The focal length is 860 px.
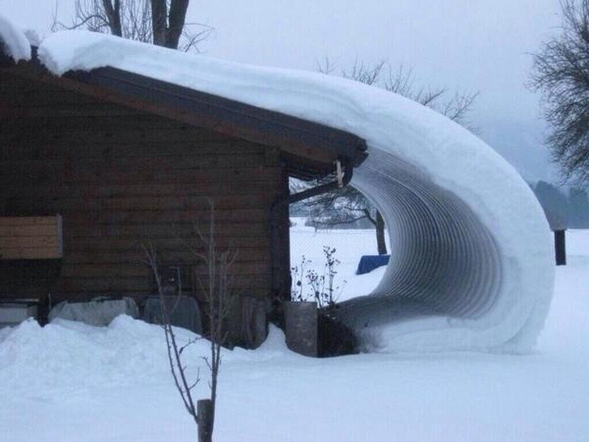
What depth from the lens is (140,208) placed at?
31.9 ft

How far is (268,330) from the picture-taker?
30.7 feet

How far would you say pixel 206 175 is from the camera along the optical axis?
31.6 feet

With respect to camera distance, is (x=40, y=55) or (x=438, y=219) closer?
(x=40, y=55)

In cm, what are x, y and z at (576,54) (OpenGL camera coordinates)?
(934, 551, -2841)

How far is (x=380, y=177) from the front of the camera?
1187cm

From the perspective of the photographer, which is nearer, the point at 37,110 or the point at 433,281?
the point at 37,110

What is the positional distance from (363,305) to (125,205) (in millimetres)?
4579

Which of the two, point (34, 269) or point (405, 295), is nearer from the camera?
point (34, 269)

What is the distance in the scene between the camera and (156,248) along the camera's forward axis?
31.8ft

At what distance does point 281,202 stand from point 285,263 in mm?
1017

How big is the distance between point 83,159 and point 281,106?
8.31 ft

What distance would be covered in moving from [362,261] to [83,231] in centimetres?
1824

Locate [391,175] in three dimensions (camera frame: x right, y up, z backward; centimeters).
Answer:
(121, 57, -1067)

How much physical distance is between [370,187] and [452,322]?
17.9 ft

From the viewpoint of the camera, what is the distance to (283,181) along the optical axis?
32.0 feet

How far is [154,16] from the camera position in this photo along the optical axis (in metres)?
19.4

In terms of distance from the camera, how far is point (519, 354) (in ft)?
29.5

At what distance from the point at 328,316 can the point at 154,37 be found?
10.8m

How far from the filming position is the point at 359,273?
1073 inches

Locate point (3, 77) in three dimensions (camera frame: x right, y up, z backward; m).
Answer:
(-3.35, 1.65, -9.88)
